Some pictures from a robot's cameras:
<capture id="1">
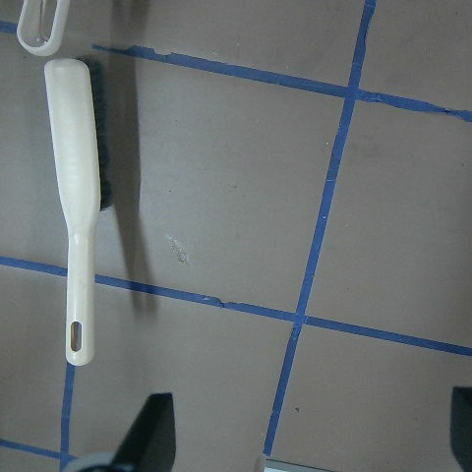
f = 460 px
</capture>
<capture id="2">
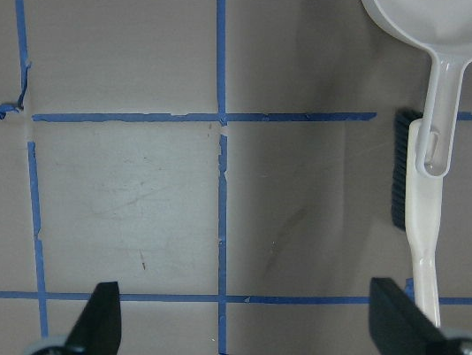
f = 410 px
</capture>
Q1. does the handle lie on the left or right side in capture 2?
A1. right

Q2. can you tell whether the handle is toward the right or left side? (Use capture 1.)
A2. left

